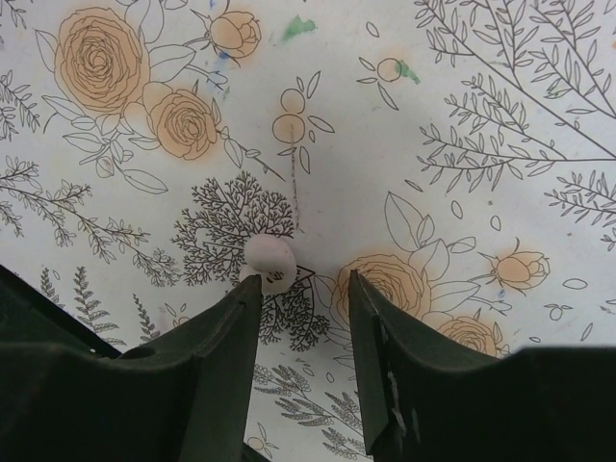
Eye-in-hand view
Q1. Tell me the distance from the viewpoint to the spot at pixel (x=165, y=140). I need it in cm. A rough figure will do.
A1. The distance from the camera to the spot at pixel (x=165, y=140) is 15 cm.

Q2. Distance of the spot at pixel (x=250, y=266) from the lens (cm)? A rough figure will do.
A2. From the lens, the spot at pixel (x=250, y=266) is about 16 cm away.

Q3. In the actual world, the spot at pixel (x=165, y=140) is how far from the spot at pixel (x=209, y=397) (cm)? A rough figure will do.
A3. The spot at pixel (x=165, y=140) and the spot at pixel (x=209, y=397) are 11 cm apart.

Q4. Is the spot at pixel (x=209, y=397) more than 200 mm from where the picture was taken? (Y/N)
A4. N

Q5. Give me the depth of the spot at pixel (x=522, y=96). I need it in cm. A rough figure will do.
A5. In this image, the depth of the spot at pixel (x=522, y=96) is roughly 13 cm.

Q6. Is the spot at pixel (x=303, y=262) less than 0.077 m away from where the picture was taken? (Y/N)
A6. N

